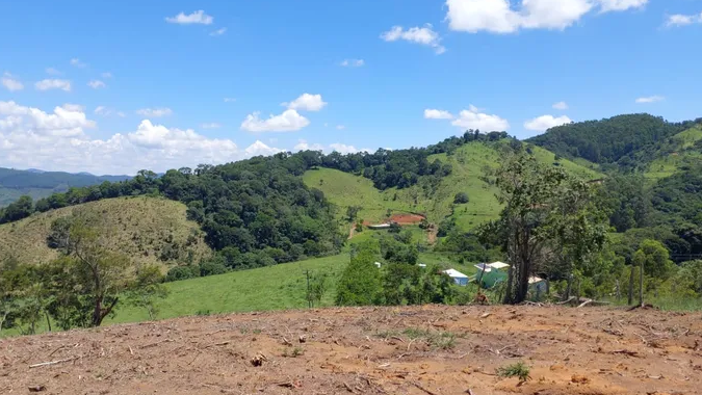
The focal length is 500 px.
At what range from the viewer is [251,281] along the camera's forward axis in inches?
1808

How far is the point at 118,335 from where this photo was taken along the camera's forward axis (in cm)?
1037

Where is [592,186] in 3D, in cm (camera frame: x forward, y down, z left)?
(1798, -36, -832)

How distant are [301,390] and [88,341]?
528 cm

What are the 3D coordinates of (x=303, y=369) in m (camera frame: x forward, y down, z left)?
(8.21, 2.87, 0.80)

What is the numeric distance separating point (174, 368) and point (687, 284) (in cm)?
3259

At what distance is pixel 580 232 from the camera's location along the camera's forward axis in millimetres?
17310

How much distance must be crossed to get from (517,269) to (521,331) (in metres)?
8.35

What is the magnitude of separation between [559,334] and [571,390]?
3.30 meters

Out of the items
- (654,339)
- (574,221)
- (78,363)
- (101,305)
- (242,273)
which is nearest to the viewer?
(78,363)

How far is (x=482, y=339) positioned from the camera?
10.3 m

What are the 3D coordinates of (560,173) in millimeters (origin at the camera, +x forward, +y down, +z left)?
(17715, -821, -7124)

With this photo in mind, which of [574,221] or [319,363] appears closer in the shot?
[319,363]

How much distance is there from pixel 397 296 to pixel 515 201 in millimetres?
11937

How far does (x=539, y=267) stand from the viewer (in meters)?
19.7

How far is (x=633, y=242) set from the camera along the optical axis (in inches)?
2306

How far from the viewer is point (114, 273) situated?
22.3 m

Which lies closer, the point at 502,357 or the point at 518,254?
the point at 502,357

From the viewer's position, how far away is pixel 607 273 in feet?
121

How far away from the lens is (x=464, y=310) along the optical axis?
44.6 ft

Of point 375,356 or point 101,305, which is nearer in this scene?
point 375,356

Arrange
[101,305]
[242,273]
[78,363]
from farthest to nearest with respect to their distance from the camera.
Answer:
[242,273]
[101,305]
[78,363]

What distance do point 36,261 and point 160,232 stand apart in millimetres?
17317
